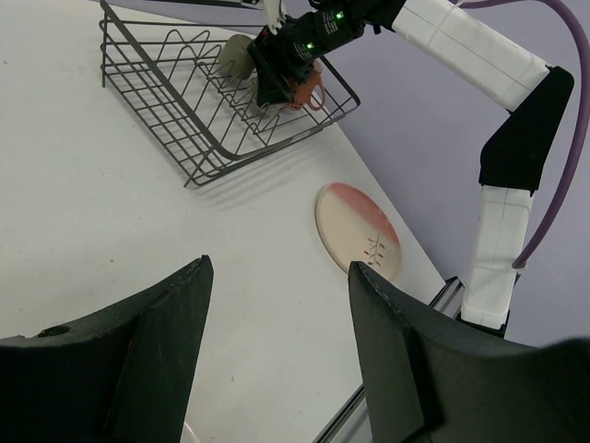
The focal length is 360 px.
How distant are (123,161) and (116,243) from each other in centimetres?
11.6

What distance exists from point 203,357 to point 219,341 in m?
0.027

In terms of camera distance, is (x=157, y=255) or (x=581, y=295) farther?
(x=581, y=295)

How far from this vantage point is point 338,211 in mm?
656

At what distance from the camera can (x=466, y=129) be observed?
28.39 inches

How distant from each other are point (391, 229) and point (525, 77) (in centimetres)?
37.1

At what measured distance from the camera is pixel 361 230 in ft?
2.198

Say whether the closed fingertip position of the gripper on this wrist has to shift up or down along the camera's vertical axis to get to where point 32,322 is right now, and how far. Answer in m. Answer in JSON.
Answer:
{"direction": "down", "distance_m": 0.067}

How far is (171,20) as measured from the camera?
2.127 ft

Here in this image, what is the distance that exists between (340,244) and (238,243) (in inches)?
7.74

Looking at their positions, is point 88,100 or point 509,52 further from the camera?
point 88,100

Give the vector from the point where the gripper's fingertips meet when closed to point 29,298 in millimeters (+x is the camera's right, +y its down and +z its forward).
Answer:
(-227, 48, 165)

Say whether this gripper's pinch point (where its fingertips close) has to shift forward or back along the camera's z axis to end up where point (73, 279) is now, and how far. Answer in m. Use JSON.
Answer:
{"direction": "forward", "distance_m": 0.193}

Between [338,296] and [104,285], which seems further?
[338,296]

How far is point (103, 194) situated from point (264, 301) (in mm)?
229

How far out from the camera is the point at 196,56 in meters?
0.612

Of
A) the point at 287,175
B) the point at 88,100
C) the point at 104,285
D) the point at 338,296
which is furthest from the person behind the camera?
the point at 287,175

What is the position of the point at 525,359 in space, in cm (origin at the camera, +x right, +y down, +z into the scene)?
(2.7, 1.6, 4.1)

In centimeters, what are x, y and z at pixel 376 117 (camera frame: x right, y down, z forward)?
(19.1, -24.5, 83.0)

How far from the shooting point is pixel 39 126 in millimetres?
399

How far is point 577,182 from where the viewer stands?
24.93 inches

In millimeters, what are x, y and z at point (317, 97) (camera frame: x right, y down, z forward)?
(55, -290, 826)

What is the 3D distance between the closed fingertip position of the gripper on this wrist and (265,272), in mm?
347

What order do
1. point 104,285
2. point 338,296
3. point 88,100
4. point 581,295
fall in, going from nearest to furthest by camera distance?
1. point 104,285
2. point 88,100
3. point 338,296
4. point 581,295

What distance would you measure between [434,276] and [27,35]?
2.587ft

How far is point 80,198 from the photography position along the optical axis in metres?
0.387

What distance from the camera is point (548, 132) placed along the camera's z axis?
15.83 inches
